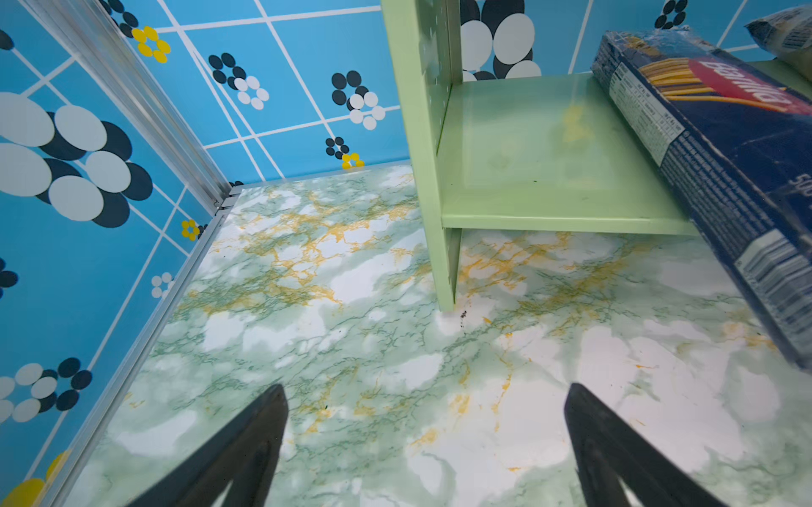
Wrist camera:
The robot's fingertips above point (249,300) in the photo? No.
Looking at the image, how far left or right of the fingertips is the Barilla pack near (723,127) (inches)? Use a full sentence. The off-center distance of the Barilla pack near (723,127) from the gripper centerline is 5.9 inches to the right.
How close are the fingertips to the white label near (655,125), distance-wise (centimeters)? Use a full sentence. Right now, the white label near (655,125) is 20.3 centimeters from the gripper tips.
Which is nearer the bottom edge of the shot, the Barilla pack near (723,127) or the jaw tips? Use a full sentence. The jaw tips are closer to the bottom edge than the Barilla pack near (723,127).
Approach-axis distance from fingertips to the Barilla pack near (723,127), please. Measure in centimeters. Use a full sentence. Along the gripper's pointing direction, the Barilla pack near (723,127) lies ahead of the fingertips by 8.5 centimeters.
